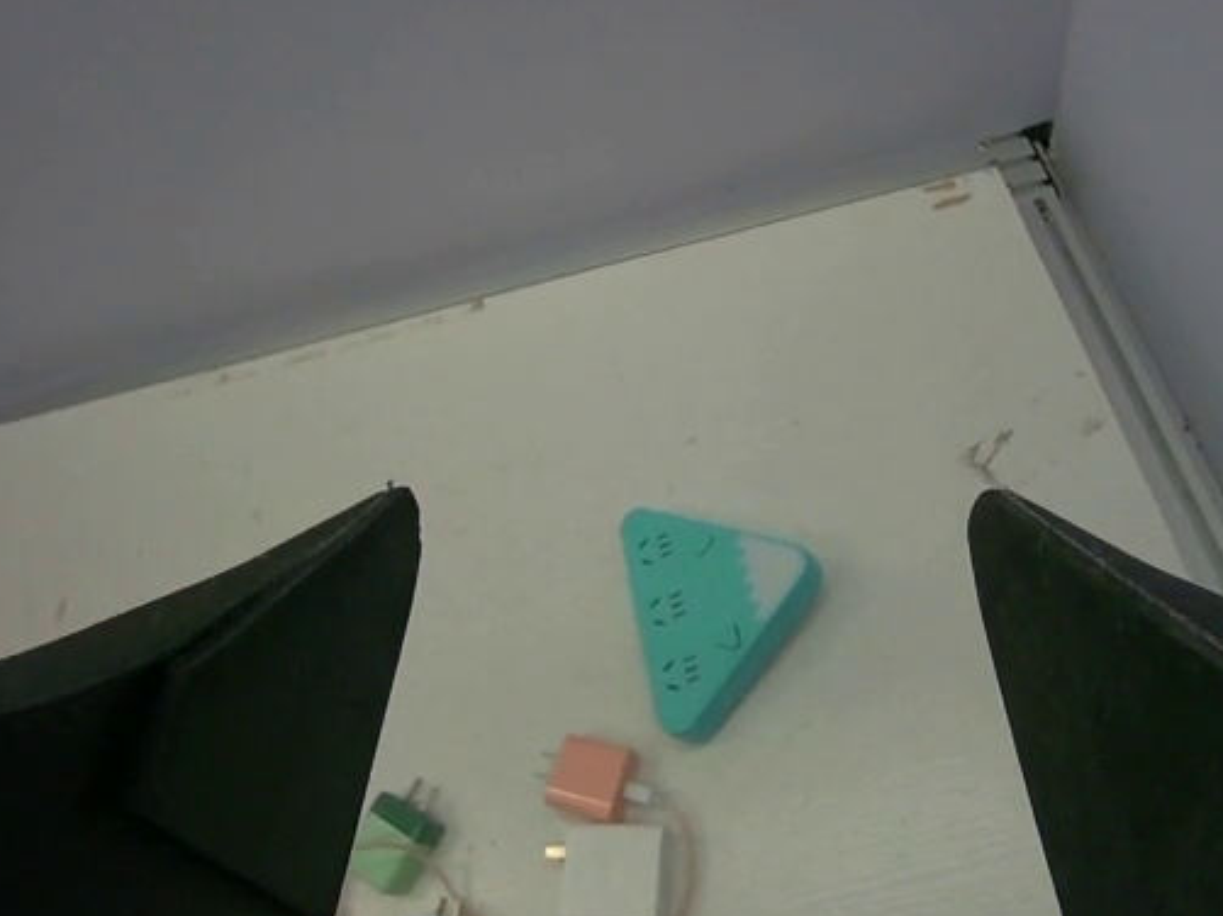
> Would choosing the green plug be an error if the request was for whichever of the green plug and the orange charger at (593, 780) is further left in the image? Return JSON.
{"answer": "no"}
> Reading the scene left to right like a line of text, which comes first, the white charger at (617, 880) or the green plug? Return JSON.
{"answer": "the green plug"}
